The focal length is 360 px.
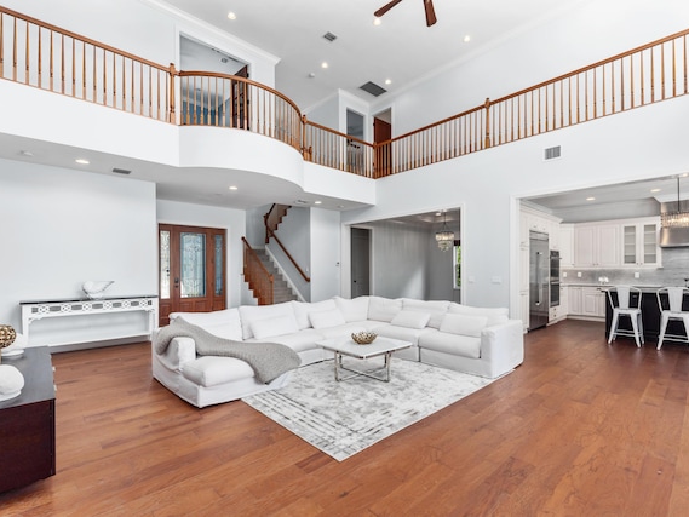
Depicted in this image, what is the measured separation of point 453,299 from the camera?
36.8ft

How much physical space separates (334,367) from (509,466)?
245cm

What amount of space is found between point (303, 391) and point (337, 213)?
639cm

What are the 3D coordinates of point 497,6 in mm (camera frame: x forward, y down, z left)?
(6481, -4622, -2809)

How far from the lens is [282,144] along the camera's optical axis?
19.6 feet

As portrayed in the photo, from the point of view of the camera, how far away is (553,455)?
98.6 inches

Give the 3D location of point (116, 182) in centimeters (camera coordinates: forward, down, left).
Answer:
(621, -130, 388)

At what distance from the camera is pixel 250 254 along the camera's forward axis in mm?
8831

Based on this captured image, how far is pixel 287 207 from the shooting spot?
9.90 metres

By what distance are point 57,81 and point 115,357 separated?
4.37 meters

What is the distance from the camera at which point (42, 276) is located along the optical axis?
5.58 meters

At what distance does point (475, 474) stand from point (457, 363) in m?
2.27

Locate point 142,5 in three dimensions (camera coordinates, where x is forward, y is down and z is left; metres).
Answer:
(6.35, -4.43, 3.53)

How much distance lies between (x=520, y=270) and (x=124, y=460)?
21.6 ft

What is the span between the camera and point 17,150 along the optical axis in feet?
16.1

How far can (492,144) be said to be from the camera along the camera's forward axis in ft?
22.8

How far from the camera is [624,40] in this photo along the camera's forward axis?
6.20 meters

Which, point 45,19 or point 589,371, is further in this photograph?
point 45,19

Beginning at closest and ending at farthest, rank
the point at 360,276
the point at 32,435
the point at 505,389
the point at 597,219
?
the point at 32,435
the point at 505,389
the point at 597,219
the point at 360,276

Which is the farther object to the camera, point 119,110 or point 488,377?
point 119,110

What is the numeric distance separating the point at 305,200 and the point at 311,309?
327 cm

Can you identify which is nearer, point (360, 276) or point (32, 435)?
point (32, 435)

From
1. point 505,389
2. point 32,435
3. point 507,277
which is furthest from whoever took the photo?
point 507,277
